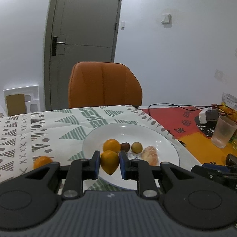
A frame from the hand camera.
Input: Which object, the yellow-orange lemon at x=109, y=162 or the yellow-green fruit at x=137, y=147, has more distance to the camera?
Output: the yellow-green fruit
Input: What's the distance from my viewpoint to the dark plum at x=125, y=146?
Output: 29.6 cm
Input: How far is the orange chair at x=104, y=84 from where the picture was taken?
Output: 78.9 cm
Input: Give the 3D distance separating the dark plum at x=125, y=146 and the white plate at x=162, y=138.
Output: 10.2 cm
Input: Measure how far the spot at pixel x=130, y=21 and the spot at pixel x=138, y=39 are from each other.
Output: 30.3 cm
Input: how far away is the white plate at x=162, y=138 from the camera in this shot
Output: 32.4 cm
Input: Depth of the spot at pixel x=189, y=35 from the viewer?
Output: 72.3 cm
